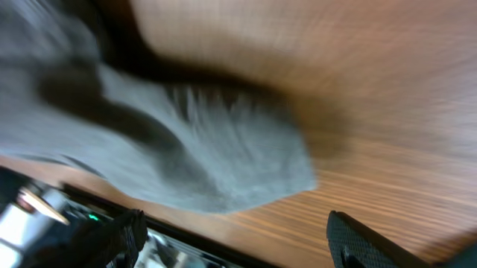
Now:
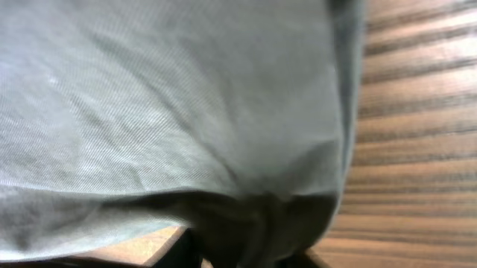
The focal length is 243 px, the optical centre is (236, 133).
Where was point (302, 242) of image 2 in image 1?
on the gripper
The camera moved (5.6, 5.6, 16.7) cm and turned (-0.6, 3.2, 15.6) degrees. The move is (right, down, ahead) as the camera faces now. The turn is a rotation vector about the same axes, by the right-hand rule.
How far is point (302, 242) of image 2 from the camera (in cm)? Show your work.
In image 1: it moves with the camera, so can't triangulate
Depth ≈ 6.9 cm
